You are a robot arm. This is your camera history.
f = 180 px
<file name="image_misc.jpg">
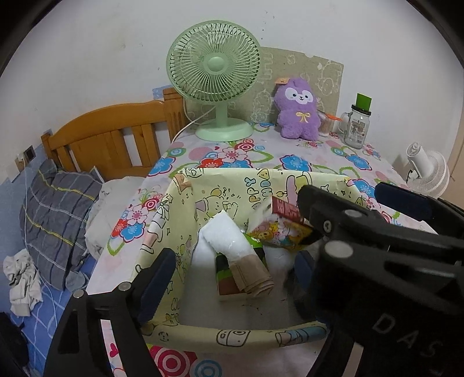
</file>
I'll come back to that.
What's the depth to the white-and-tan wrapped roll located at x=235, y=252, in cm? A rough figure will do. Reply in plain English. Roughly 16cm from the viewpoint.
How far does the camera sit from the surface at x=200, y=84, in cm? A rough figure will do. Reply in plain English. I'd estimate 33cm.
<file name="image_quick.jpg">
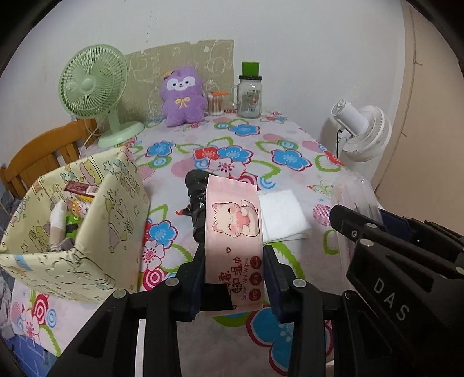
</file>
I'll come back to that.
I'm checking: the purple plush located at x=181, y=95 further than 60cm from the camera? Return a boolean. false
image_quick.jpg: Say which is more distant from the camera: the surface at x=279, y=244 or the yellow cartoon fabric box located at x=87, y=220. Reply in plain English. That's the surface at x=279, y=244.
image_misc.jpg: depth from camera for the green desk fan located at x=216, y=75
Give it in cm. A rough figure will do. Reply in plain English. I'd estimate 31cm.
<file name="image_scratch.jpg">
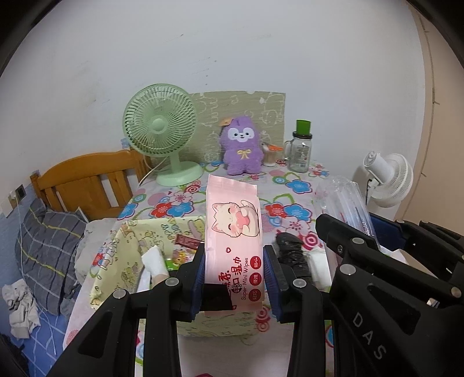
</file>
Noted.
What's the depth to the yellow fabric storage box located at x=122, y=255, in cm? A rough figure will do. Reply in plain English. Depth: 23cm.
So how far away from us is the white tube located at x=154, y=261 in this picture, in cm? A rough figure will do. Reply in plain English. Around 25cm.
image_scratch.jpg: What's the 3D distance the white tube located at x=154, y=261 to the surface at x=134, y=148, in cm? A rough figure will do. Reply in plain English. Close to 36cm.
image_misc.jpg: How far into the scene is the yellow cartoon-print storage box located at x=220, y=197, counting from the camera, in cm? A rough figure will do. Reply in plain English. Maybe 20cm.
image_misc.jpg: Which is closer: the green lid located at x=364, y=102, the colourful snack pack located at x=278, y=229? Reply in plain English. The colourful snack pack is the nearer one.
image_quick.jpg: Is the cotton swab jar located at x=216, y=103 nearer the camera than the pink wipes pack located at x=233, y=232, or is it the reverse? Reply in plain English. It's the pink wipes pack.
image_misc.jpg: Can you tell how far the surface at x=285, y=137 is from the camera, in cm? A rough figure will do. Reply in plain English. Depth: 49cm.
